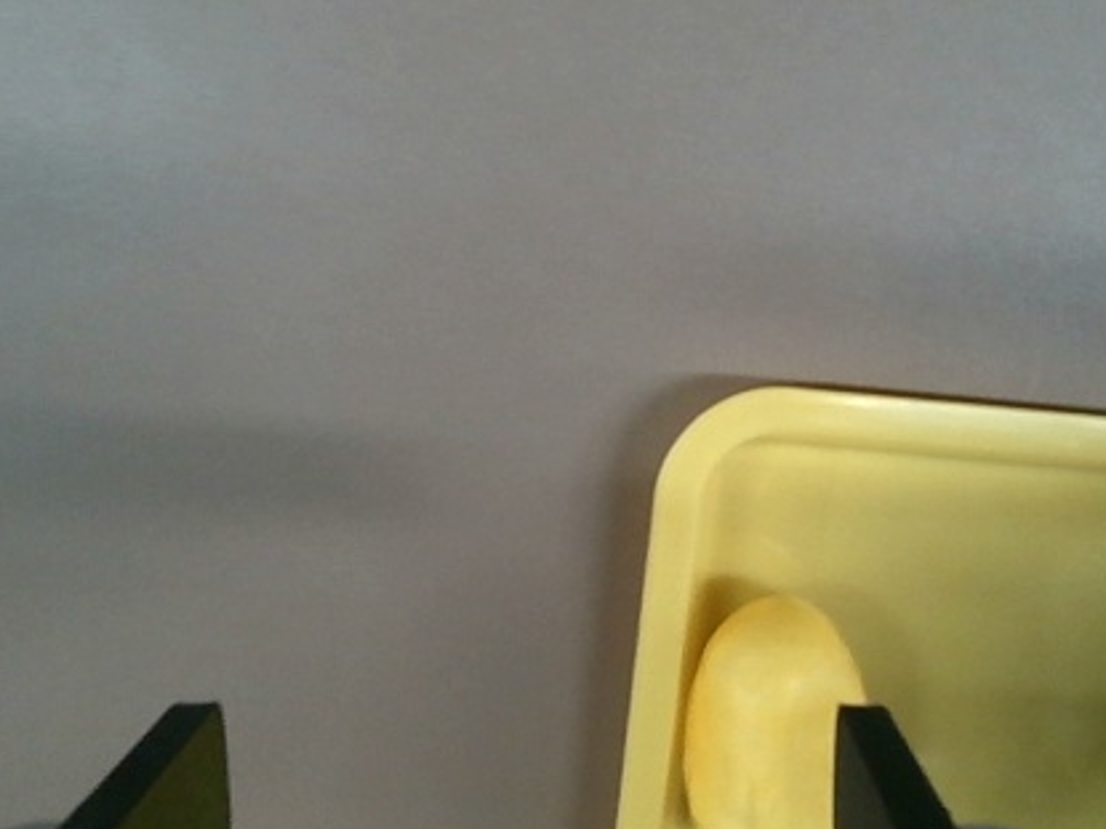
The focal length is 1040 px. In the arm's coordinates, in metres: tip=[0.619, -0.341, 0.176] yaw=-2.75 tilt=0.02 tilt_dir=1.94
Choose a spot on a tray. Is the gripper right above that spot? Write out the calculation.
Tray: pixel (1096, 609)
Spot straight below the gripper: (567, 508)
Gap right in the image ≈ 0.181 m
Gap up in the image ≈ -0.040 m
Image right, in the arm's axes = (cos(yaw), sin(yaw)) = (cos(-2.75), sin(-2.75)) = (-0.924, -0.382)
Image up, in the arm's axes = (-sin(yaw), cos(yaw)) = (0.382, -0.924)
Move = gap right × image right + gap up × image up = 0.181 × (-0.924, -0.382) + (-0.040) × (0.382, -0.924) = (-0.183, -0.032) m
Goal = tip + move = (0.619, -0.341) + (-0.183, -0.032) = (0.436, -0.373) m
Distance to move = √((-0.183)² + (-0.032)²) = 0.186 m
Lined up (within 0.02 m)? 0.186 ≥ 0.02, so no
